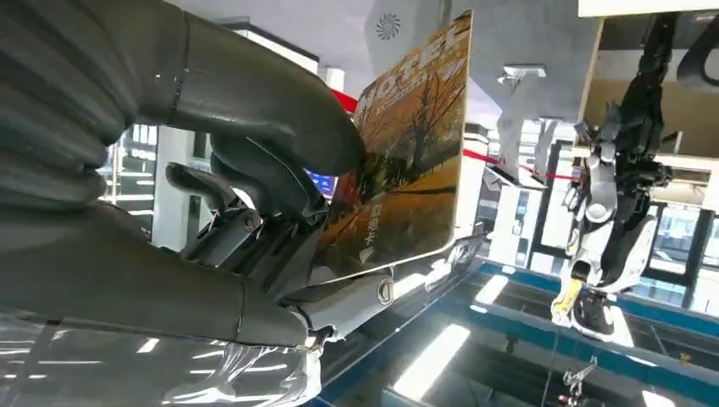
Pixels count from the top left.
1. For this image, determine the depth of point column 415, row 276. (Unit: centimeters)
449
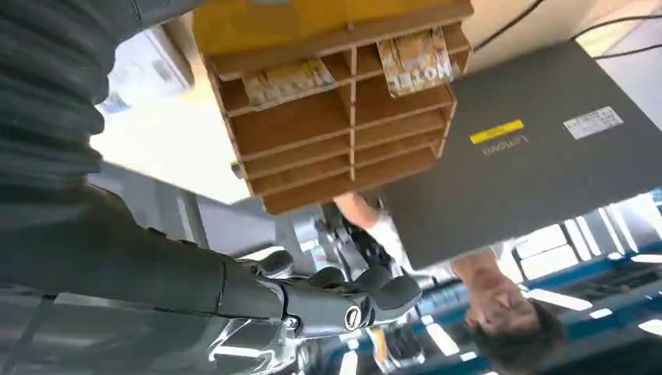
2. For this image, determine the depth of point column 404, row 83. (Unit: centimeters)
27
